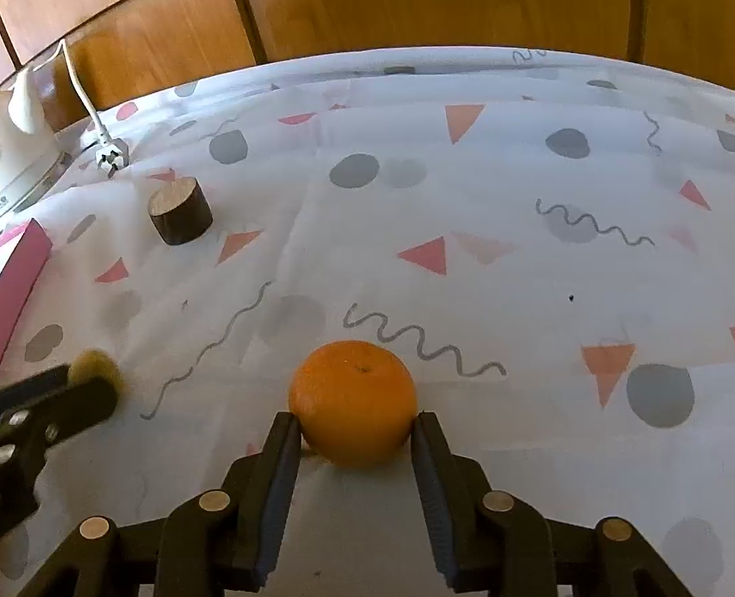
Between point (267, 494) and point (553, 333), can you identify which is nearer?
point (267, 494)

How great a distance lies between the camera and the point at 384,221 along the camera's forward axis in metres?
0.210

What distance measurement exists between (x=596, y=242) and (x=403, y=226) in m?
0.099

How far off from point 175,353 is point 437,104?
0.208m

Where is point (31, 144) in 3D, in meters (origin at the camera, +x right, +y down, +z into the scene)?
(-0.391, -0.187, 0.331)

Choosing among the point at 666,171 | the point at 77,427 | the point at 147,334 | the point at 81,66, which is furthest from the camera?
the point at 81,66

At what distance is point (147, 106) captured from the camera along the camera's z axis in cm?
37.3

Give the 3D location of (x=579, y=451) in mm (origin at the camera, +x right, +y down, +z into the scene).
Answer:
(72, 51, 117)

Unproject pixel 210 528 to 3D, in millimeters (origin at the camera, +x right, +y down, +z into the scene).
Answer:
(-30, 45, 66)

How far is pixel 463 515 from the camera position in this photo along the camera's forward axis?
0.073 meters

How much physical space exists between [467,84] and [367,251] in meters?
0.210

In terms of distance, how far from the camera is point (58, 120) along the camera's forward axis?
0.426 metres

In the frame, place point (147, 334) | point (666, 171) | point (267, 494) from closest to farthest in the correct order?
point (267, 494), point (147, 334), point (666, 171)

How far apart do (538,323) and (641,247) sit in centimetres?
8.1

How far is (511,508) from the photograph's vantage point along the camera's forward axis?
0.074 meters

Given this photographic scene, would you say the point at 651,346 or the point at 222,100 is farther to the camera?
the point at 222,100

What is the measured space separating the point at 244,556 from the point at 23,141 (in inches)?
20.01

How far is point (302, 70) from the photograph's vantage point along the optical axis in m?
0.354

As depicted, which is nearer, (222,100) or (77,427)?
(77,427)

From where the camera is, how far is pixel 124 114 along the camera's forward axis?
37.8cm

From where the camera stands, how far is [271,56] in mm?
368

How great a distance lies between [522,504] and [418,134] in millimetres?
225

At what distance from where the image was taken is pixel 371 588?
0.099 metres
